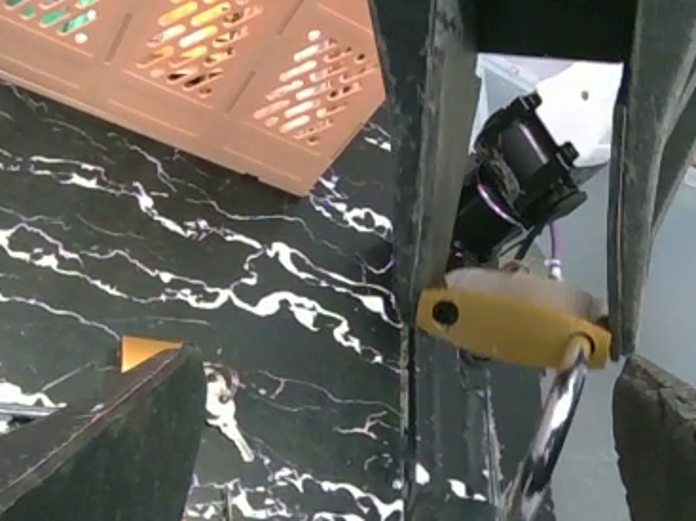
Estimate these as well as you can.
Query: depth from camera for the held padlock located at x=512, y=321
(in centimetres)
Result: 15
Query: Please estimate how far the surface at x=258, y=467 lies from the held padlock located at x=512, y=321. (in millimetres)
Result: 360
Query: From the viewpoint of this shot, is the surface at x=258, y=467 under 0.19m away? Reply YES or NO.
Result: NO.
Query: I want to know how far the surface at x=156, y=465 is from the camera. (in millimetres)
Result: 125
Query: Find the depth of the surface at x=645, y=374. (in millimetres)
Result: 127
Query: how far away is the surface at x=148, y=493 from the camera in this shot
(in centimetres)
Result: 12
